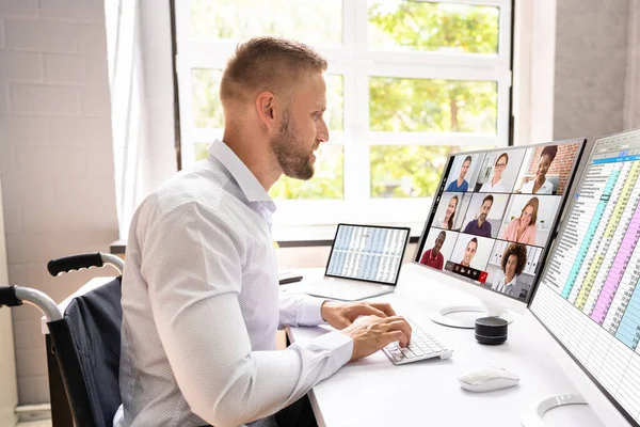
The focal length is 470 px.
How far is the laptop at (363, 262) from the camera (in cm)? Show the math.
Edges: (304, 286), (396, 285)
Real span ≈ 29.6 cm
Span in pixels = √((396 - 304)² + (286 - 285)²) = 92 px
Depth = focal length · real span / span in pixels = 470 · 29.6 / 92 = 151.2 cm
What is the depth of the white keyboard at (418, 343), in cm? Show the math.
Edges: (405, 319), (452, 354)
Real span ≈ 11.1 cm
Span in pixels = √((452 - 405)² + (354 - 319)²) = 59 px
Depth = focal length · real span / span in pixels = 470 · 11.1 / 59 = 88.4 cm
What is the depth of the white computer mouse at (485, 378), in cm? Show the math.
Edges: (459, 383), (519, 377)
Real span ≈ 9.6 cm
Span in pixels = √((519 - 459)² + (383 - 377)²) = 60 px
Depth = focal length · real span / span in pixels = 470 · 9.6 / 60 = 75.2 cm
